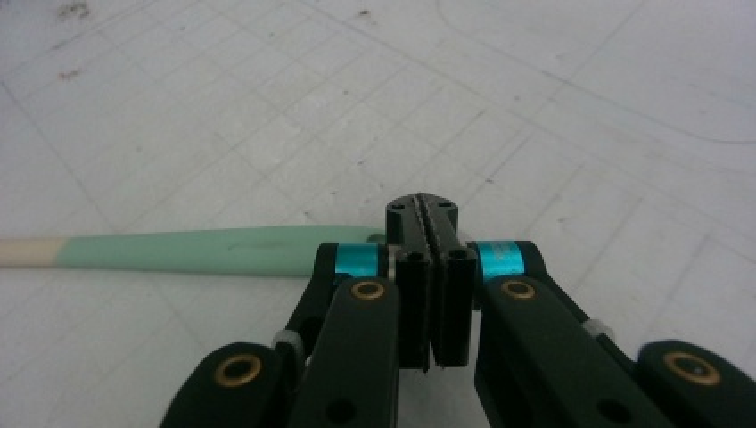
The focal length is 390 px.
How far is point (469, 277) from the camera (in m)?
0.074
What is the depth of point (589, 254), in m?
0.111
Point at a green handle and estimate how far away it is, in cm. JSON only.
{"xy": [214, 250], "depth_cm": 11.6}
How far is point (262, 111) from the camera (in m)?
0.152
